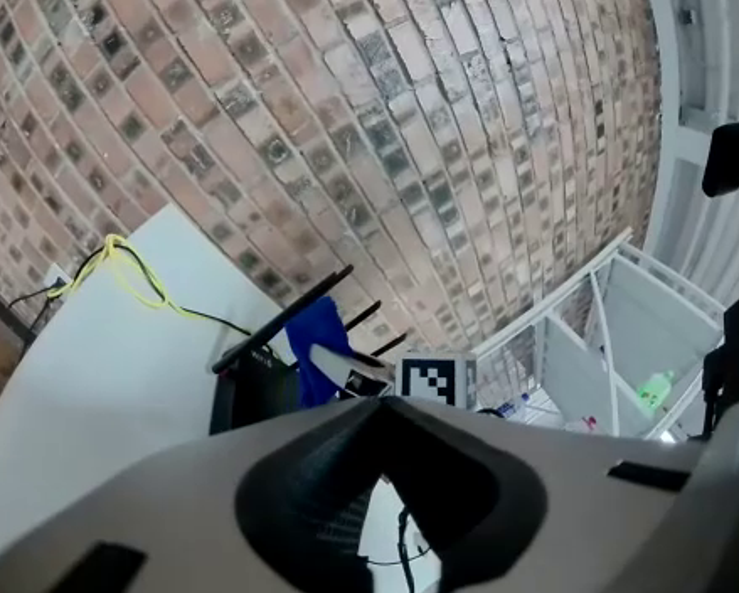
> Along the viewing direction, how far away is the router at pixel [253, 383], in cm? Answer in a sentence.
The router at pixel [253, 383] appears at a camera distance of 31.8 centimeters.
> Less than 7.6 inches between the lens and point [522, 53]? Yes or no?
no
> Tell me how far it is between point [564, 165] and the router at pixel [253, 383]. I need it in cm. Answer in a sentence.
Taking depth into account, point [564, 165] and the router at pixel [253, 383] are 91.3 centimeters apart.
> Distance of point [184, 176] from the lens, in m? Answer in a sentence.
The range from the camera to point [184, 176] is 0.374 meters.
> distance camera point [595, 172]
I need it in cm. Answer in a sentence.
From the lens, point [595, 172] is about 61.5 centimeters away.
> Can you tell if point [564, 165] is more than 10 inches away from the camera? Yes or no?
yes
